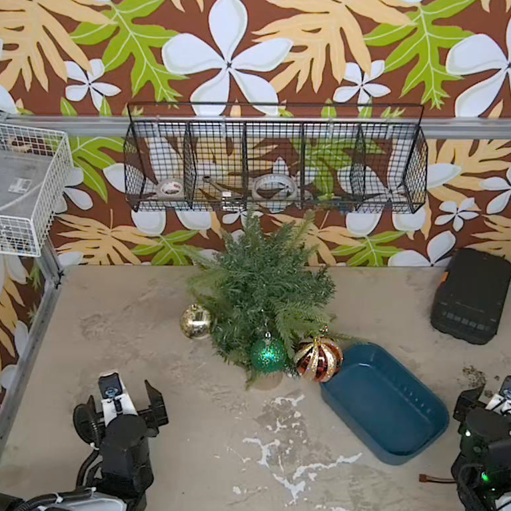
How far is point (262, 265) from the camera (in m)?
0.776
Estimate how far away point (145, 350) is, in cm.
108.2
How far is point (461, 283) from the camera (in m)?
1.159
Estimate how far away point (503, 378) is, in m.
1.043
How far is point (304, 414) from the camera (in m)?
0.984
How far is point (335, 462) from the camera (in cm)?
92.0
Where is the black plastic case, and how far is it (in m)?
(471, 291), 1.150 m
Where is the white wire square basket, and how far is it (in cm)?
(1, 187), 87.5 cm
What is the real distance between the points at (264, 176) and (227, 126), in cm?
12.6
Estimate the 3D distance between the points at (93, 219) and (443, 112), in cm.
79.3
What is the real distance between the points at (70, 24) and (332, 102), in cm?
47.8
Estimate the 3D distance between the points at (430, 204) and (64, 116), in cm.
80.4
